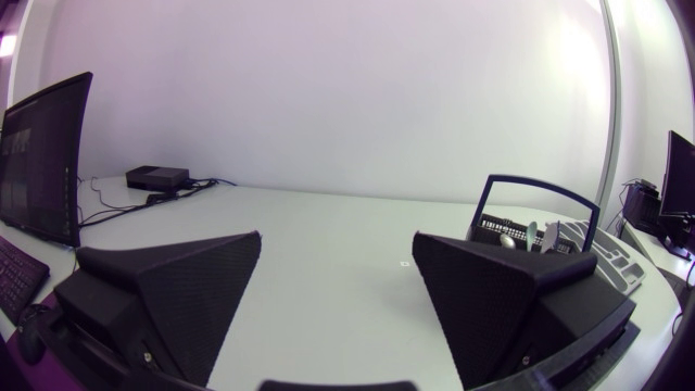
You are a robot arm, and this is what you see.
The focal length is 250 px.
the basket at pixel <529, 230> distance from viewpoint	11 inches.
depth reading for the spot at pixel <323, 135>	30 inches.
camera range to the spot at pixel <236, 38>	27 inches.
lens-to-spot at pixel <153, 111> distance	29 inches.
distance from camera to the spot at pixel <165, 85>	28 inches.
